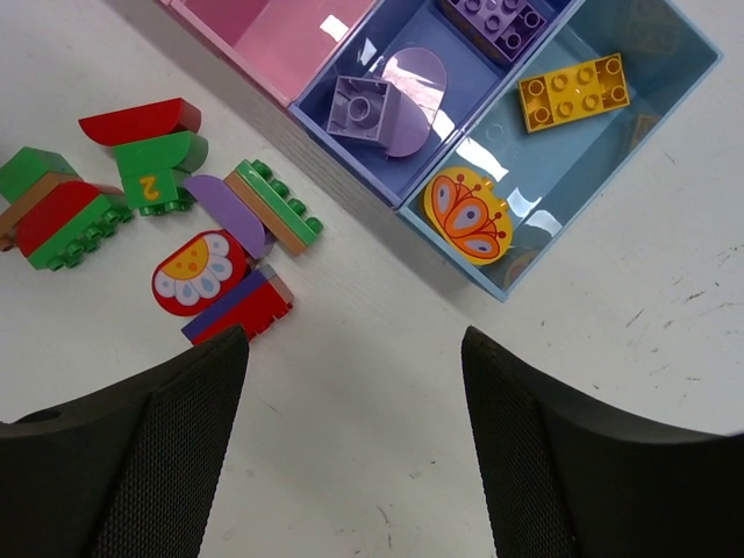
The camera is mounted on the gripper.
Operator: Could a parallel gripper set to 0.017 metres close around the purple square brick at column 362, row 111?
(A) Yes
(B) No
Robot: B
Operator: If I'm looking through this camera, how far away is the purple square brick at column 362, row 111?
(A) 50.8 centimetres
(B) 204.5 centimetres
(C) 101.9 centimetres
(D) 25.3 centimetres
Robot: D
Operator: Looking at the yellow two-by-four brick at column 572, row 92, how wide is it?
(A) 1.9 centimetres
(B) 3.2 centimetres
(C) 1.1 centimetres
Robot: B
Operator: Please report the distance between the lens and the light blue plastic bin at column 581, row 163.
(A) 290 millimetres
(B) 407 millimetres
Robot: A
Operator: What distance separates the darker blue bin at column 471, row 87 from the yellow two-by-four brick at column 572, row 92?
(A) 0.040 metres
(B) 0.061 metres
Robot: B
